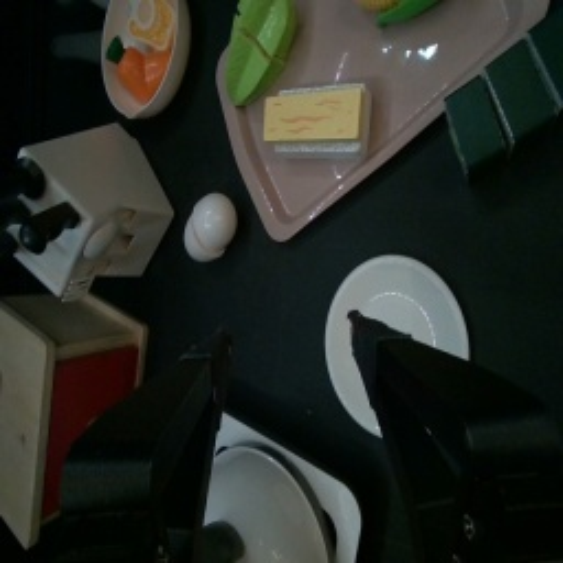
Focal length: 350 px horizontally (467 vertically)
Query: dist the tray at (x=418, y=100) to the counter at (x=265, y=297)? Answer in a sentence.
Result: They're about 17.8 centimeters apart.
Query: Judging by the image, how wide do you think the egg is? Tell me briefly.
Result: Roughly 3.8 centimeters.
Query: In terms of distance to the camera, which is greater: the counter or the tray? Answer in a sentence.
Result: The counter sits farther back.
